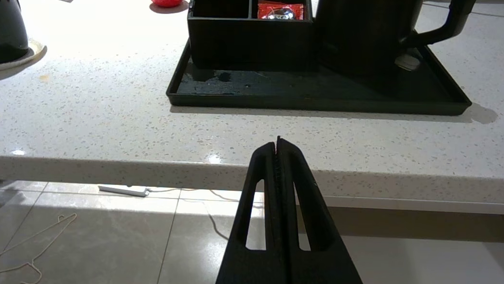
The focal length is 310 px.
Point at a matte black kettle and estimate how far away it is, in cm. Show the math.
Pixel: (366, 16)
Edges: (316, 32), (459, 32)
Span in the image = 459 - 316 = 143 px
Actual span ~ 16.3 cm
Depth = focal length * actual span / span in the image = 310 * 16.3 / 143 = 35.3 cm
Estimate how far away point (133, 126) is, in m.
0.334
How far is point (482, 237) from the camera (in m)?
0.670
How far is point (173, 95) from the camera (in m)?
0.351
